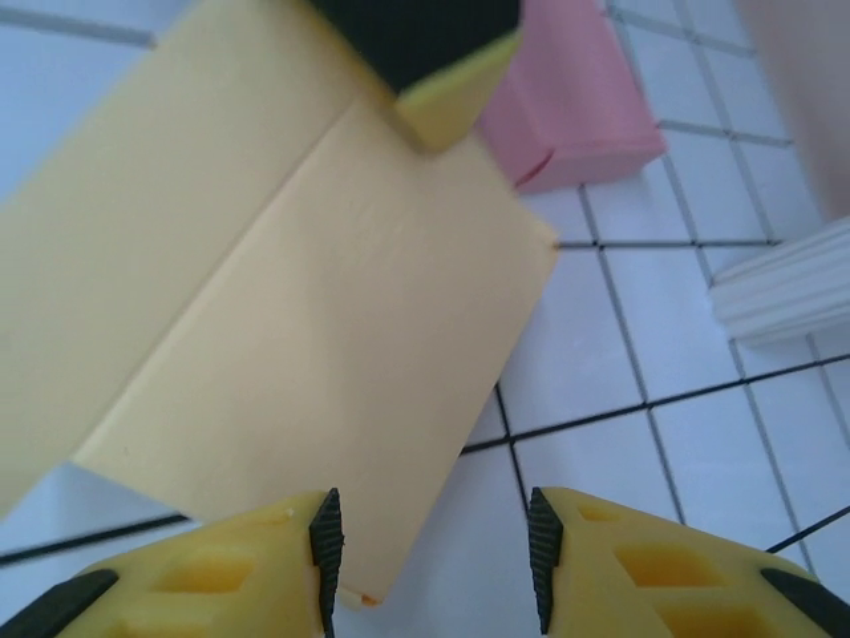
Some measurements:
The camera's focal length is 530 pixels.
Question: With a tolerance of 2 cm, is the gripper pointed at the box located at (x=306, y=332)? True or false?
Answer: false

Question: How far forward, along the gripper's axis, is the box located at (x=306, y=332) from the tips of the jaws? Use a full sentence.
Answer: The forward offset of the box located at (x=306, y=332) from the gripper's fingertips along the gripper's pointing direction is 5.2 cm.

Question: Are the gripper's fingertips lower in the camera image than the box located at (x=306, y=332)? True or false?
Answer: True.

